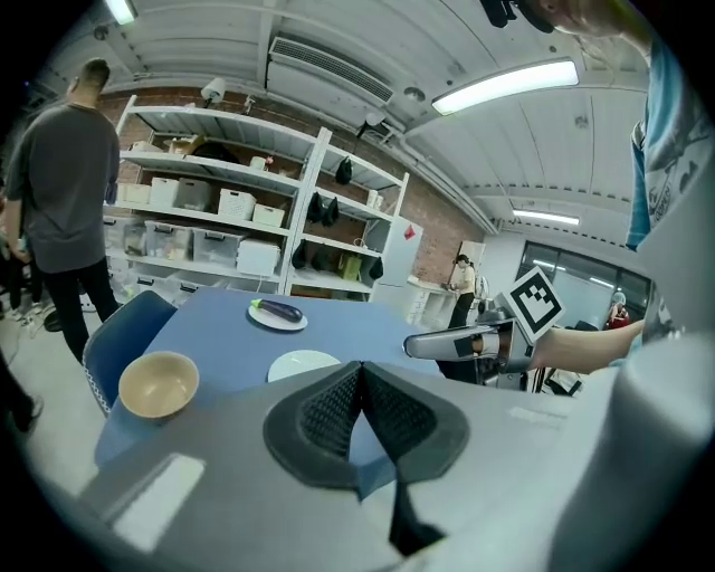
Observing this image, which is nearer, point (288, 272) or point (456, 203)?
point (288, 272)

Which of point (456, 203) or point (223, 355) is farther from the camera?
point (456, 203)

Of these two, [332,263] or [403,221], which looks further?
[332,263]

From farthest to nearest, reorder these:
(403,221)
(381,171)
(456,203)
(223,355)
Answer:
(456,203) > (403,221) > (381,171) > (223,355)

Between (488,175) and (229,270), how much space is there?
382.3cm

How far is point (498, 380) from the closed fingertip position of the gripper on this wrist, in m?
0.172

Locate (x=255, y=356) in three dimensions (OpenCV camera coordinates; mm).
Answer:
(-213, 148, 292)

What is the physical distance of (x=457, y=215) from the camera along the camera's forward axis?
10.645 ft

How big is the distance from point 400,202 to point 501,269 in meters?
3.953

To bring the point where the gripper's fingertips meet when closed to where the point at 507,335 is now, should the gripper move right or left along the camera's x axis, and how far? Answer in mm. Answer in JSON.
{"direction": "right", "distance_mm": 149}

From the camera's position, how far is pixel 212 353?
25.1 centimetres

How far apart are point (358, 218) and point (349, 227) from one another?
0.173 m

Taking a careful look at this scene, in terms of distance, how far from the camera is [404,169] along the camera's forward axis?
7.612ft

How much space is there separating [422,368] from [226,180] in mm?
2243

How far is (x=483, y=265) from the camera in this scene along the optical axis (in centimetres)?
418.7

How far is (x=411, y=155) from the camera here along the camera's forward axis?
1992mm

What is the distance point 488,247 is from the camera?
4088mm

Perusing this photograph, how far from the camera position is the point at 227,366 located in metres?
0.240

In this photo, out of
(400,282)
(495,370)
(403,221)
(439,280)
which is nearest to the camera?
(495,370)

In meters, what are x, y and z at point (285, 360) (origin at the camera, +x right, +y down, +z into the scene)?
(-0.151, 0.153, 0.303)

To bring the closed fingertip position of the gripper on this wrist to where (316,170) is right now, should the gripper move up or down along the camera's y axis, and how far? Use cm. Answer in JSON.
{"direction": "up", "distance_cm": 100.8}

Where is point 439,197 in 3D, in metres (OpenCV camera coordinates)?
(1.494, -1.647, 2.847)

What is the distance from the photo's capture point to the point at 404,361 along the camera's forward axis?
430 millimetres

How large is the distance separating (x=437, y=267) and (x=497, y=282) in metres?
2.104

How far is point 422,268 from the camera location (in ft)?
10.534

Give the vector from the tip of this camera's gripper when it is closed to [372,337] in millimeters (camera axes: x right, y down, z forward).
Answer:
(28, 117, 401)

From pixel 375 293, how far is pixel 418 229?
969mm
